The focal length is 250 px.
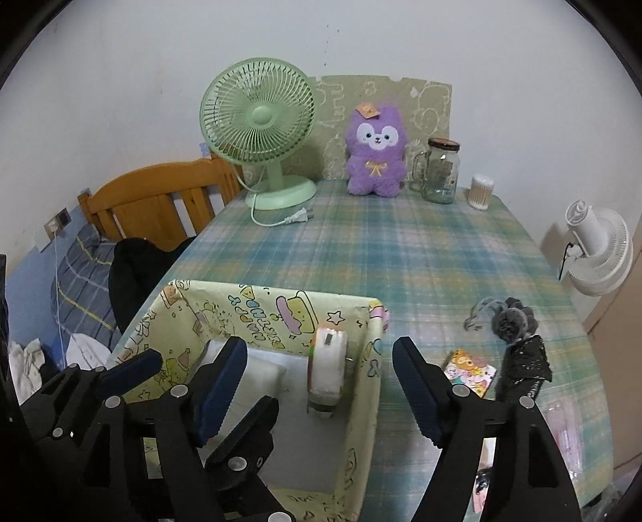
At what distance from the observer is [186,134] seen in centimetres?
56.7

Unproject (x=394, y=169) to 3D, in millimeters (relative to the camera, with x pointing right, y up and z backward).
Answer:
(164, 232, -482)

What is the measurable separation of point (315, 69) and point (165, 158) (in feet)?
1.75

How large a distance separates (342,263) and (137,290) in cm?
66.7

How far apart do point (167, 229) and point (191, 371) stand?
77.1 centimetres

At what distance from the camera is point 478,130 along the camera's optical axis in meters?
0.44

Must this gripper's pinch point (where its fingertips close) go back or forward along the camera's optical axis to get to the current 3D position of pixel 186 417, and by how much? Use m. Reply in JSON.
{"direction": "back", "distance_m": 0.068}

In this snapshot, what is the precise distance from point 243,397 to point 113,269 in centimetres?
76.1

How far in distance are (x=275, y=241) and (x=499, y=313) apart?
365mm

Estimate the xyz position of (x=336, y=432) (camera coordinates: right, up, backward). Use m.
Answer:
(0.015, -0.134, -0.183)

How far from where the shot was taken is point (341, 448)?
0.17 meters

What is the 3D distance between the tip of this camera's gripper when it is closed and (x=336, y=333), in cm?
5.1

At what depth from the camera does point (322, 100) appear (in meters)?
0.48

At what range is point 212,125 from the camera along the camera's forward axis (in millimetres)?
348

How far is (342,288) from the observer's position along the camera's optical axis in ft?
1.06

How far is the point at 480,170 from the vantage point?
51.4 cm

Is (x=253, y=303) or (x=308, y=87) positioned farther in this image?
(x=308, y=87)

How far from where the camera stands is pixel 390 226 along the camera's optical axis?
0.43 meters

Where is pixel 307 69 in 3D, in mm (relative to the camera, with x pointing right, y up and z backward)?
(-27, 489, -431)

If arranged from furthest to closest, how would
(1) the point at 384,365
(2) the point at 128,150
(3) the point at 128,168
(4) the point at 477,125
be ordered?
(3) the point at 128,168 → (2) the point at 128,150 → (4) the point at 477,125 → (1) the point at 384,365

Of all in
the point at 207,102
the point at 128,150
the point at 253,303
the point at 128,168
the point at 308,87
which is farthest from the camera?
the point at 128,168

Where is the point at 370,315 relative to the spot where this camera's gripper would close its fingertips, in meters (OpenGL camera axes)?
(0.035, 0.009, -0.044)

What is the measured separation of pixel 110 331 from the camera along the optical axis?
584mm

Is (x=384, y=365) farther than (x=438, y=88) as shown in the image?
No

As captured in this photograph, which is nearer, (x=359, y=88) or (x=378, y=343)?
(x=378, y=343)

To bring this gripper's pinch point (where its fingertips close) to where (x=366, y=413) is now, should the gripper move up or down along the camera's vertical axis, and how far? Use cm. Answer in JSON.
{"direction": "down", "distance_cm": 3.8}

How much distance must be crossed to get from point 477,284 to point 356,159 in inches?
14.12
